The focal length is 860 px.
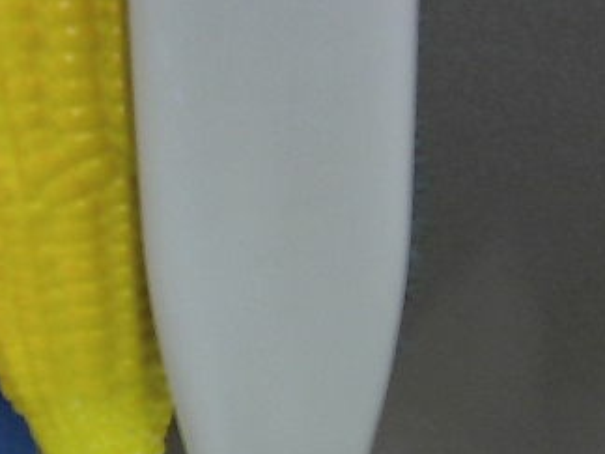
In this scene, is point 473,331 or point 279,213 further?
point 473,331

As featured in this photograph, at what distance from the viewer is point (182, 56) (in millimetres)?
107

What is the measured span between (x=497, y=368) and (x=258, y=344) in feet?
0.25

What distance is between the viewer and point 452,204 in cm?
16.9

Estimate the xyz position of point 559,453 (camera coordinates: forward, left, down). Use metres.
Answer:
(0.175, -0.050, 0.045)

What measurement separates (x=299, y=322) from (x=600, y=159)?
0.08 metres

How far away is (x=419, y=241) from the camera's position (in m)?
0.17

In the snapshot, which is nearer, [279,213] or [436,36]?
[279,213]

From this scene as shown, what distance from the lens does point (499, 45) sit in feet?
0.54

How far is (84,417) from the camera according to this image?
0.14 meters

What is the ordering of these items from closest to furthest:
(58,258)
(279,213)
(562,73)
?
(279,213) → (58,258) → (562,73)

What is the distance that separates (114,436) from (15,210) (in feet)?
0.14

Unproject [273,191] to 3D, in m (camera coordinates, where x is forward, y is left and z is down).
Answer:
(0.109, 0.004, -0.004)

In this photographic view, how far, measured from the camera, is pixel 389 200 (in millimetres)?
114

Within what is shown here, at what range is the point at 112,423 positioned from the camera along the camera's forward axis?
5.48 inches

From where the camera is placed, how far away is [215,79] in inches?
4.20

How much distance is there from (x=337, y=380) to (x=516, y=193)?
69 mm

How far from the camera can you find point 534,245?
0.556 ft

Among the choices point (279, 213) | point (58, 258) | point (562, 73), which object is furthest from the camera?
point (562, 73)

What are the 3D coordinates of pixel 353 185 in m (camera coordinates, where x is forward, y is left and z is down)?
(0.111, -0.006, -0.005)

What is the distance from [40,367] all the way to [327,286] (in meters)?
0.05

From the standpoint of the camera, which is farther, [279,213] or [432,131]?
[432,131]
